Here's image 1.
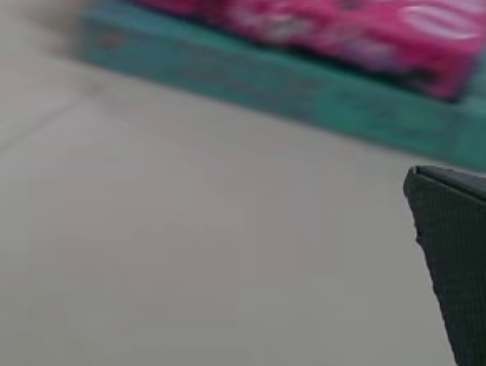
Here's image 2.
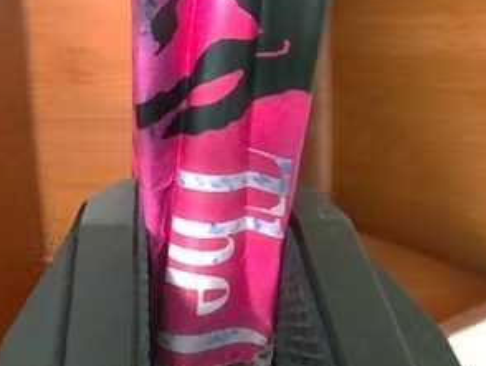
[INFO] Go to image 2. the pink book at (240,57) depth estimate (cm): 6.5
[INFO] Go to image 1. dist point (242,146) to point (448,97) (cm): 10.6
